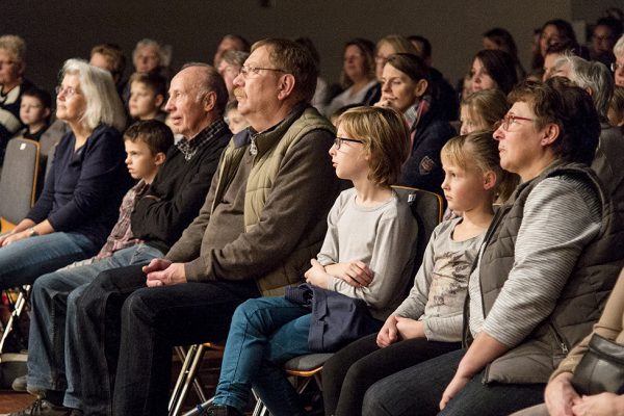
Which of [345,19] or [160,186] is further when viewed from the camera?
[345,19]

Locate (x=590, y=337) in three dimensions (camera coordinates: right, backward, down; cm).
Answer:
(58, -408, 27)

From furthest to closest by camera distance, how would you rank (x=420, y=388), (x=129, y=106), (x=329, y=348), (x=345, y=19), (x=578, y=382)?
1. (x=345, y=19)
2. (x=129, y=106)
3. (x=329, y=348)
4. (x=420, y=388)
5. (x=578, y=382)

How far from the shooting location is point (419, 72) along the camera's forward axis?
8131 mm

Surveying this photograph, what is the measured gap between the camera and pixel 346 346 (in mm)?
5374

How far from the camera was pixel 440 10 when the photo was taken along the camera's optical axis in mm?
15034

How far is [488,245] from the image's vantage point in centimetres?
475

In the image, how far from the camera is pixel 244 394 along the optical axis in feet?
18.8

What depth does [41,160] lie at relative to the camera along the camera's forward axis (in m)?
9.85

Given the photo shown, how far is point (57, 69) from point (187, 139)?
8269 millimetres

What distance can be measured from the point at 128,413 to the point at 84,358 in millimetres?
681

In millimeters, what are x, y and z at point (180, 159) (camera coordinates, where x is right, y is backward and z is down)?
(-503, -7517, -185)

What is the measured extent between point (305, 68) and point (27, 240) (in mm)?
2114

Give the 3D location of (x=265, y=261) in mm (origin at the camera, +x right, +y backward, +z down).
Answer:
(-147, -6260, 171)

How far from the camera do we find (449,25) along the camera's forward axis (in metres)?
14.9

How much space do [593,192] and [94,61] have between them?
27.0 ft

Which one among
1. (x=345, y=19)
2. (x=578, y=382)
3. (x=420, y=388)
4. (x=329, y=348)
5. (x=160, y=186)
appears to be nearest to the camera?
(x=578, y=382)

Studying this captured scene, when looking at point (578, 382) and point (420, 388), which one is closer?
point (578, 382)

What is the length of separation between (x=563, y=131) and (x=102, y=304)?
7.99 feet

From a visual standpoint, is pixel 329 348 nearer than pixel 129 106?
Yes

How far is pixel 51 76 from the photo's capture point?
51.2 ft

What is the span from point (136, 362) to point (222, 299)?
357mm

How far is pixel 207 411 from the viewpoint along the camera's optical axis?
5.71 m
